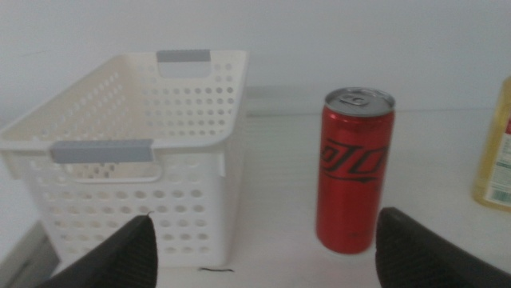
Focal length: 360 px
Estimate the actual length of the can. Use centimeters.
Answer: ~15.3 cm
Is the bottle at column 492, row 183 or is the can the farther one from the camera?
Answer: the bottle
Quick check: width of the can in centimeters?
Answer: ~5.3 cm
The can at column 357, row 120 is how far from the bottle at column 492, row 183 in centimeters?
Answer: ~22.0 cm
